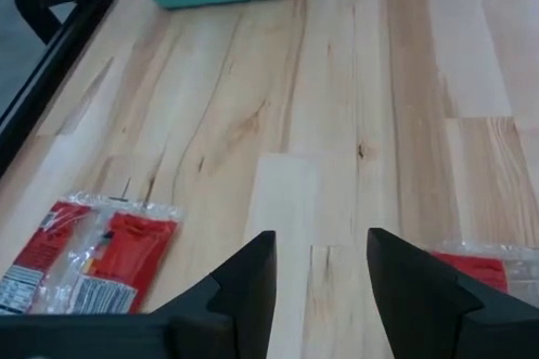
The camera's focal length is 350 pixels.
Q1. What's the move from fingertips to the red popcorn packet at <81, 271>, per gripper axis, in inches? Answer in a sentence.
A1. The move that takes the tool tip to the red popcorn packet at <81, 271>, in its own frame, is 5.4 inches left, 2.7 inches down and 3.4 inches forward.

